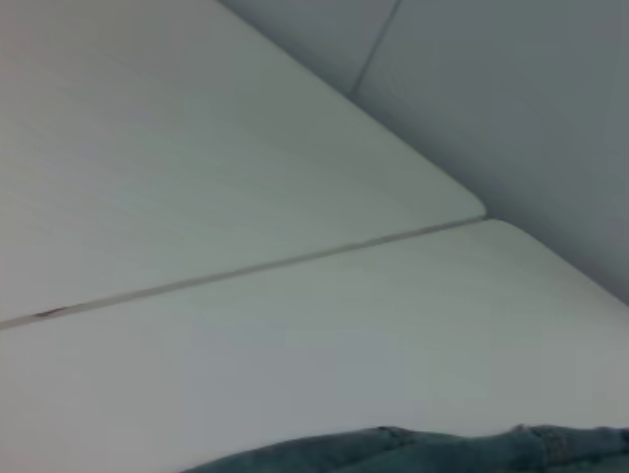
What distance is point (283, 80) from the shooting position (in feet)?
2.78

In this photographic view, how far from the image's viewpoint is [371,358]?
0.53 meters

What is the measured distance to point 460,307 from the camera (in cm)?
62.3

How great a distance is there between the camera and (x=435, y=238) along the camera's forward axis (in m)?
0.69

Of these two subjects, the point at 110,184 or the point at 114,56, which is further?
the point at 114,56

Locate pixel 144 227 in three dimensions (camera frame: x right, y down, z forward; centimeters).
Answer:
(-9.6, -0.5, 54.3)

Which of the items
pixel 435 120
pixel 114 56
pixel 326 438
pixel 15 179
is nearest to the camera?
pixel 326 438

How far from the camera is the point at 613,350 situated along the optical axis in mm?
661

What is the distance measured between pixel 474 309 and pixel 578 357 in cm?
7.2

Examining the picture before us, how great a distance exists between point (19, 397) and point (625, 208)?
530mm

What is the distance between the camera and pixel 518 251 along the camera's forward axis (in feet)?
2.42

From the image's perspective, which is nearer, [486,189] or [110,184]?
[110,184]

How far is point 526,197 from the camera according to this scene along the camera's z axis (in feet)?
2.67

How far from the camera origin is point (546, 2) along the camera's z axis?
0.78 meters

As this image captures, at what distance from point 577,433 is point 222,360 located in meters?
0.19

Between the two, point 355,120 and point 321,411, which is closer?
point 321,411

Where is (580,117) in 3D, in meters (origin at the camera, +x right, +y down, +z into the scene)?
(0.209, -0.094, 0.779)

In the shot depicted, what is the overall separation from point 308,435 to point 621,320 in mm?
343

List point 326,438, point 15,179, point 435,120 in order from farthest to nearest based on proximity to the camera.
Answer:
point 435,120 > point 15,179 > point 326,438

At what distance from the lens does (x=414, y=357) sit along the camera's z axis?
54.8 centimetres

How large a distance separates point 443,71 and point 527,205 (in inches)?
5.35

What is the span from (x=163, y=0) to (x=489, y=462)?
0.59 m

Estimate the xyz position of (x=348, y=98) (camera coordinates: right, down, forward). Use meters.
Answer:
(0.032, -0.128, 0.901)
